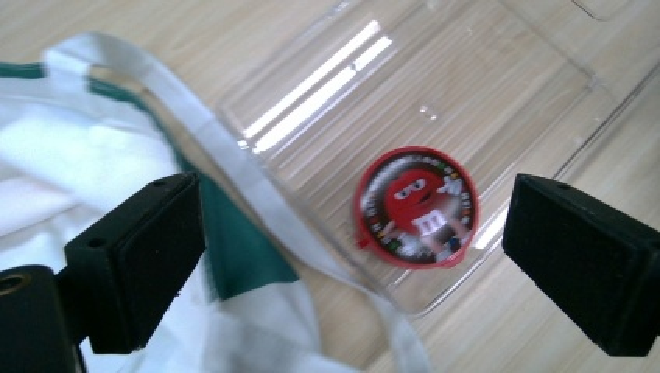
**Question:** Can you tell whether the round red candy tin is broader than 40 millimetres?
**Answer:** yes

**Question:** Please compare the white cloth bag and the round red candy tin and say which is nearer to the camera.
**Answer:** the round red candy tin

